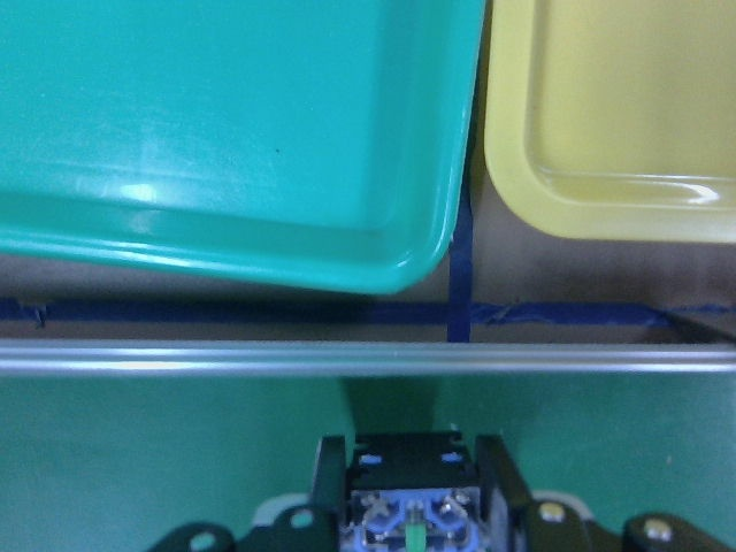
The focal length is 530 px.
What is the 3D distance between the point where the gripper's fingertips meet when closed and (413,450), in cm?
0.7

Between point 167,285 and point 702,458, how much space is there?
0.210m

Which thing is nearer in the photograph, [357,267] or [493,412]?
[493,412]

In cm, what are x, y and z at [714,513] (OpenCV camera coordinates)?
(11.6, 8.0, 17.8)

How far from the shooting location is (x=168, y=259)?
198mm

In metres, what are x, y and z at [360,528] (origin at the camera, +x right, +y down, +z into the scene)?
(-0.003, 0.064, 0.136)

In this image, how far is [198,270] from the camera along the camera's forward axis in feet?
0.657

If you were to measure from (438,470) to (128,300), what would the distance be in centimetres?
15.4

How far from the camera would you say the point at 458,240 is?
9.00 inches

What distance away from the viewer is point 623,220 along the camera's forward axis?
19.8 cm

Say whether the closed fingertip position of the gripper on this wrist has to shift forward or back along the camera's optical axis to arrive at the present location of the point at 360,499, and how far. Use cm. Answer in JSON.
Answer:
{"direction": "back", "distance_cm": 2.3}

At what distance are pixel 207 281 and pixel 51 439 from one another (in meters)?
0.084

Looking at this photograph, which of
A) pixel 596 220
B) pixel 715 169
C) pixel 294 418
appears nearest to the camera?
pixel 294 418

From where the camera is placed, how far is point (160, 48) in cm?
20.8

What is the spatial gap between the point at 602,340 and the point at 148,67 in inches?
8.67

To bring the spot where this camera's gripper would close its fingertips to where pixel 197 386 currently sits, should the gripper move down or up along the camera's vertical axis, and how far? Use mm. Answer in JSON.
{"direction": "up", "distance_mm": 23}

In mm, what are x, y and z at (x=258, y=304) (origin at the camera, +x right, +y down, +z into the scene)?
(-48, 12, 231)

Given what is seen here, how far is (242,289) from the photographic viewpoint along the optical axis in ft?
0.753

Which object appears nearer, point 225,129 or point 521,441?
point 521,441

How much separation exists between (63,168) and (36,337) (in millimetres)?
74

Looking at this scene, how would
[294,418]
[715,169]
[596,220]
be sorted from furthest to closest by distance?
[715,169]
[596,220]
[294,418]

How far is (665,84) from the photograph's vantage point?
0.217m

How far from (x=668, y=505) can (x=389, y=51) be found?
191 millimetres

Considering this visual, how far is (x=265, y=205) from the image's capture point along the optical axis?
0.219 metres

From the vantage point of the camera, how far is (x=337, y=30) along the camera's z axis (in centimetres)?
20.8

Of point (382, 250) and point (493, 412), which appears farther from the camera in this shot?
point (382, 250)

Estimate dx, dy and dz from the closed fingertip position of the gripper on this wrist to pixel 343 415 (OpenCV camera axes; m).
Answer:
(-0.020, -0.013, 0.009)
